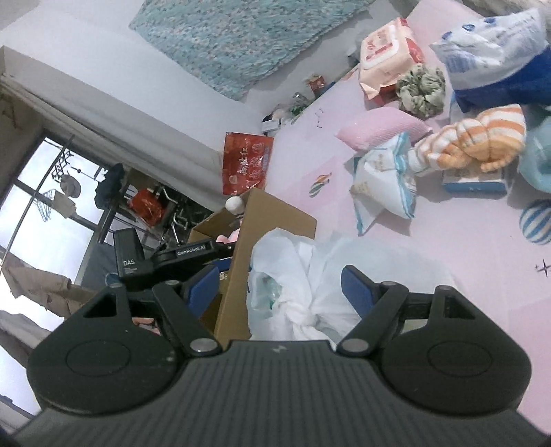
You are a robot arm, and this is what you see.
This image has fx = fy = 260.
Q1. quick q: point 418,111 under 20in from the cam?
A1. Yep.

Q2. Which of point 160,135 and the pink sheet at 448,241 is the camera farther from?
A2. Point 160,135.

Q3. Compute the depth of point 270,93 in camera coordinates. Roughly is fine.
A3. 184cm.

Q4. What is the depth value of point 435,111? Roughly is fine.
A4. 28cm.

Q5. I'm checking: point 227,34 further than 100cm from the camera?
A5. Yep.

